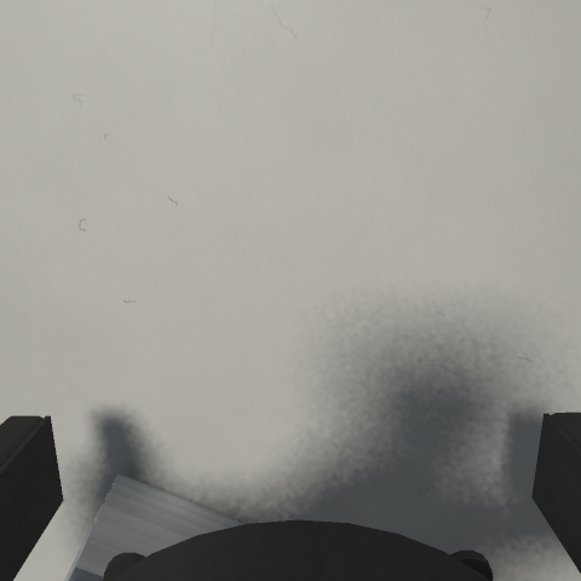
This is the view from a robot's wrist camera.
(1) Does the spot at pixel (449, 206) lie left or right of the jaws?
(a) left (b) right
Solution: (b)
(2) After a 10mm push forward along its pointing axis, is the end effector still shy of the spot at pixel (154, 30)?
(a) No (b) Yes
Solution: (b)
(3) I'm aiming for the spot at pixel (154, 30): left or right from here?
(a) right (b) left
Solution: (b)
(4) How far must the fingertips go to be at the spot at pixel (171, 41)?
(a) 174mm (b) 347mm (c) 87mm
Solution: (c)
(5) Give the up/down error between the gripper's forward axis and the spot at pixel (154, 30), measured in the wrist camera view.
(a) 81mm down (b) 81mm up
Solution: (b)
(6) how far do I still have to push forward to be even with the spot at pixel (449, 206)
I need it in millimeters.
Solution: 28mm
